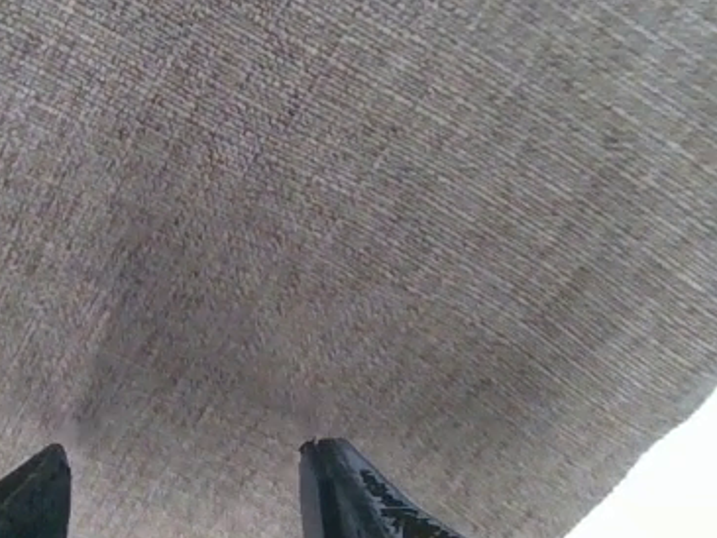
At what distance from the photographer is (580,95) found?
130 mm

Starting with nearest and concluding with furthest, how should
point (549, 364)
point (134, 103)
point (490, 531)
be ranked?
point (134, 103) < point (549, 364) < point (490, 531)

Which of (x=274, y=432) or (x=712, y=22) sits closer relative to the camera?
(x=712, y=22)

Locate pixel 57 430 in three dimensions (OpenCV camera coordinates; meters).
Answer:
(-0.055, 0.029, 0.147)

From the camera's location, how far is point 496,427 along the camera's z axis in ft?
0.54

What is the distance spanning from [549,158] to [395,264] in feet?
0.09

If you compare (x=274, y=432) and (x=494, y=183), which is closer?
(x=494, y=183)

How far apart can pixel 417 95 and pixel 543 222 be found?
0.03 m

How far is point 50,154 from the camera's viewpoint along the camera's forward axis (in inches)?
4.70

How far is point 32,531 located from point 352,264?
6.4 centimetres

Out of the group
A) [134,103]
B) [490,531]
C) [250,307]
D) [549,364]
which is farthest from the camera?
[490,531]

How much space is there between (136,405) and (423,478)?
0.06 meters

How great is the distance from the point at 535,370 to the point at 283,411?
4.7 centimetres

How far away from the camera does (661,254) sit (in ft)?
0.49

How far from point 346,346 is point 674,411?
7.2cm

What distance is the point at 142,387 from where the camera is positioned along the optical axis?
14.5 cm

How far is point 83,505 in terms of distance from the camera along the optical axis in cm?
15.8

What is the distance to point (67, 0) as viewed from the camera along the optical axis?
0.11m

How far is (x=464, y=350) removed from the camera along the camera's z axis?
153 millimetres

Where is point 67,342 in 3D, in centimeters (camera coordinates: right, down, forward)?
(-4.9, 1.2, 13.7)

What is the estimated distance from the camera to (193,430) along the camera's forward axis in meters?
0.15

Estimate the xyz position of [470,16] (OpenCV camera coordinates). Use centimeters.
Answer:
(1.5, -3.4, 12.0)
